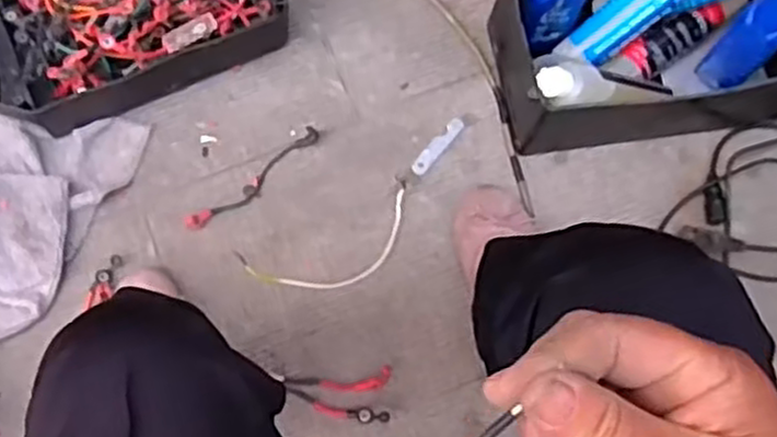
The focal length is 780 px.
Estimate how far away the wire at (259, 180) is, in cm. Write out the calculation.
Endpoints: (191, 230), (321, 132)
Real size ≈ 19.2 cm
Size in the image = √((321 - 191)² + (230 - 132)²) = 163 px
Depth = focal length · real size / size in the image = 780 · 19.2 / 163 = 91.9 cm
